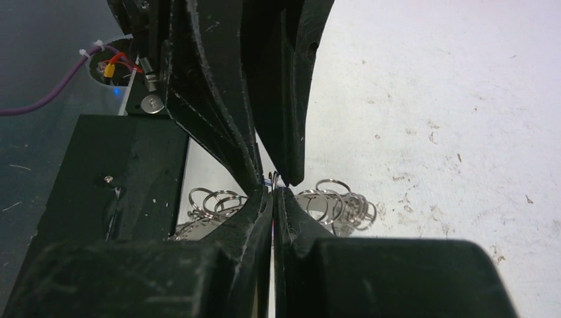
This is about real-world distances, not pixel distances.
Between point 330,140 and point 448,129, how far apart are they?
17.1 centimetres

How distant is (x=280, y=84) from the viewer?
0.494ft

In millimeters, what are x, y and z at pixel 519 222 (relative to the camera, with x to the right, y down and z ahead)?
(286, 76, 336)

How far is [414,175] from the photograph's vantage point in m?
0.355

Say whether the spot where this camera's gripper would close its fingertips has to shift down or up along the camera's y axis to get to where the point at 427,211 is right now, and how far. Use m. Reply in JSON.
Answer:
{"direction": "down", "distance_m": 0.044}

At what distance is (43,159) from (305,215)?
35.4cm

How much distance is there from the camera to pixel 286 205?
0.114 metres

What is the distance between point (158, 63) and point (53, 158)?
270 mm

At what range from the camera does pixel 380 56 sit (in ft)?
1.487

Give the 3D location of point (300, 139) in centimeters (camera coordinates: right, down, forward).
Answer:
(1.3, -1.1, 16.4)

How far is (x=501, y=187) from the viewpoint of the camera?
357mm

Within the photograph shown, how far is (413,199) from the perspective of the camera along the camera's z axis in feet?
1.111

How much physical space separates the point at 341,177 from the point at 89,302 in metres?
0.329

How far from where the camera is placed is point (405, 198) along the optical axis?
1.109 feet

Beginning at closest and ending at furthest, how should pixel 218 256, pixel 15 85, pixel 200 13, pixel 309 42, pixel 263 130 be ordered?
pixel 218 256 → pixel 200 13 → pixel 309 42 → pixel 263 130 → pixel 15 85

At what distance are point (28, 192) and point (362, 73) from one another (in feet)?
1.464

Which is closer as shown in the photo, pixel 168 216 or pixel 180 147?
pixel 168 216

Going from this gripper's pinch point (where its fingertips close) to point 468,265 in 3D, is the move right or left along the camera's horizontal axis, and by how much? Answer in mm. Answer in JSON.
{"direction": "right", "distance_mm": 24}

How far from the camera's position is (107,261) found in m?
0.032

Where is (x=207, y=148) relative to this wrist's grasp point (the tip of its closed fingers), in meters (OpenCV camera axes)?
(-0.039, -0.024, 0.021)

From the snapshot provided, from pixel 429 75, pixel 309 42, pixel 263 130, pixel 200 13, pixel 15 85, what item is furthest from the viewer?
pixel 429 75

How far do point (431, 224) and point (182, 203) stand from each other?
0.281 metres

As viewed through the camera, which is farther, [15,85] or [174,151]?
[15,85]

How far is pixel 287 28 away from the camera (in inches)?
5.36

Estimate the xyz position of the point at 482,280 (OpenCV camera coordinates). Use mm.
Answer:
(22, 13, 31)

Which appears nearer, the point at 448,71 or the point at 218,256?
the point at 218,256

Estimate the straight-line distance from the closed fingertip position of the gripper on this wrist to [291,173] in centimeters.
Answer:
2.6
